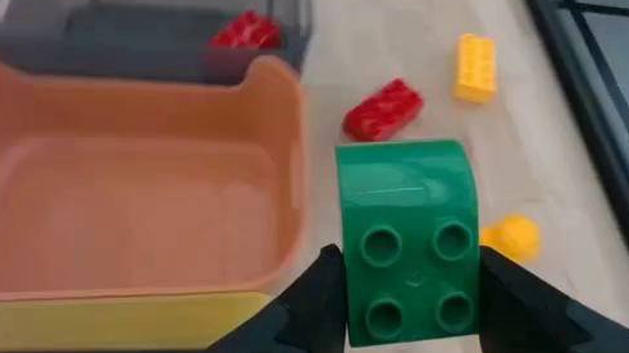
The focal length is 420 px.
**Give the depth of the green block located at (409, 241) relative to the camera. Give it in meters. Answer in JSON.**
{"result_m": 0.089}

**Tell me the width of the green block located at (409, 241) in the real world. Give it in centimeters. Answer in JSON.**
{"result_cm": 3.0}

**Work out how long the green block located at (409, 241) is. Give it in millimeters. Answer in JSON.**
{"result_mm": 45}

